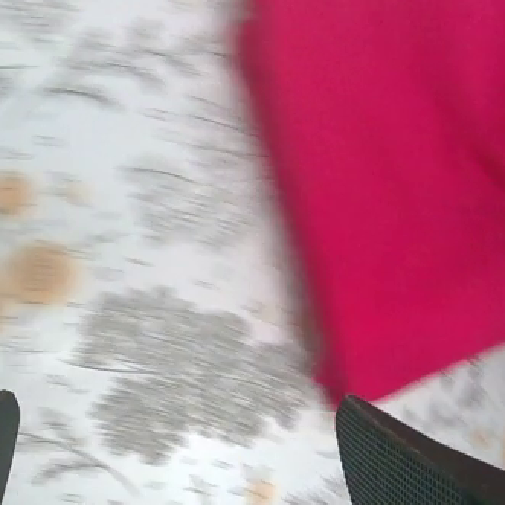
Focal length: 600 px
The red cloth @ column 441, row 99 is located 0.263 m from the end effector's fingertips.
